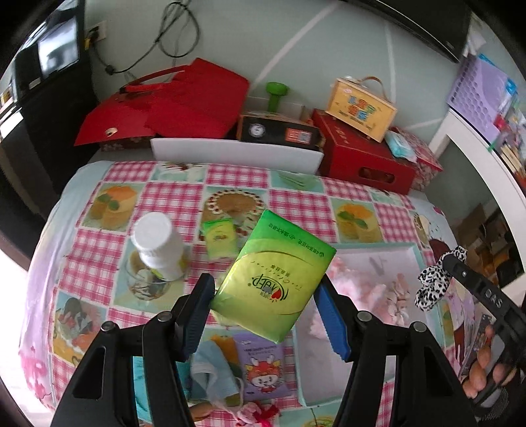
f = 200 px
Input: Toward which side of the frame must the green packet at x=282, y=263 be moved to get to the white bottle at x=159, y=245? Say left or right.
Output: left
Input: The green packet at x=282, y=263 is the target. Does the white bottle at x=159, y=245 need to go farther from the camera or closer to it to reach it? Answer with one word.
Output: closer
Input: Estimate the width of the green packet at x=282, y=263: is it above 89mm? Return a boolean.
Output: false
